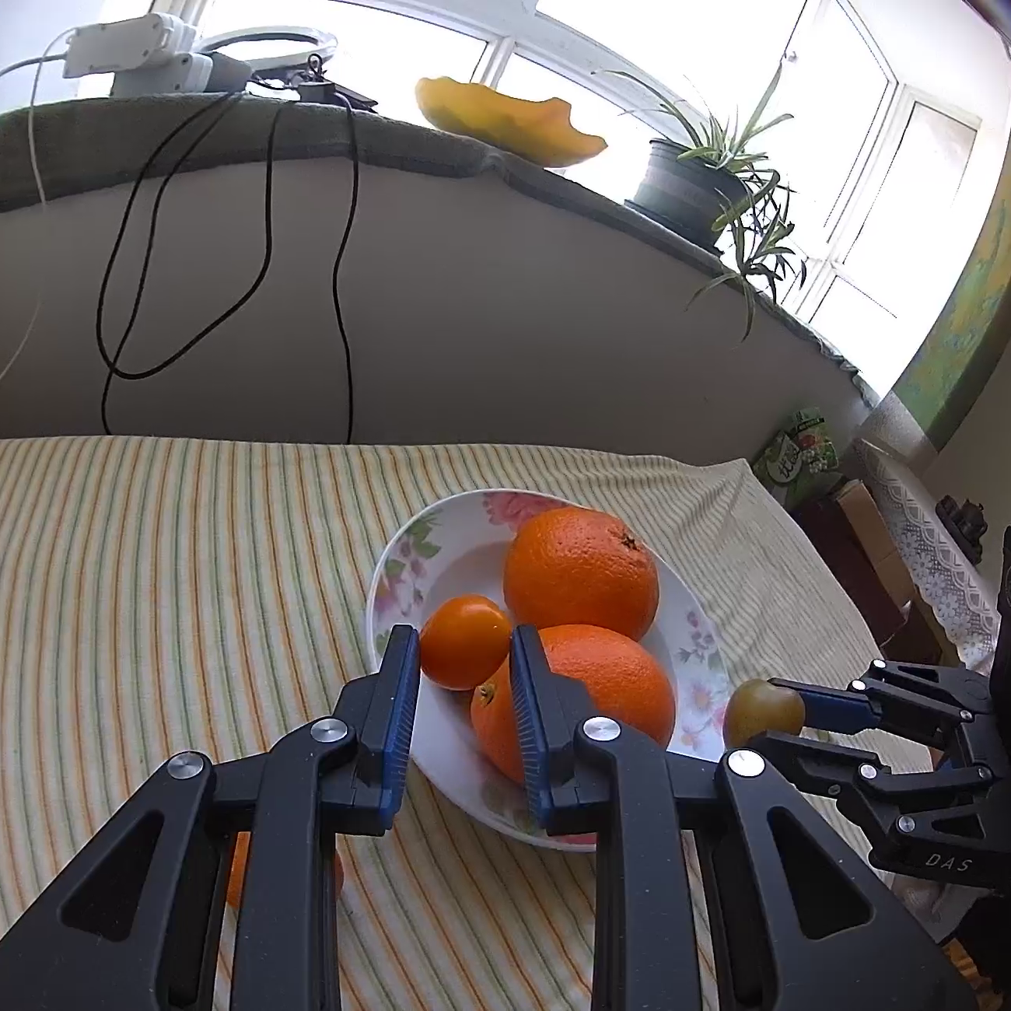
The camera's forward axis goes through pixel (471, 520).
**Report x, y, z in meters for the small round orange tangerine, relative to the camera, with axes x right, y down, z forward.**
(0.000, 0.031, 0.114)

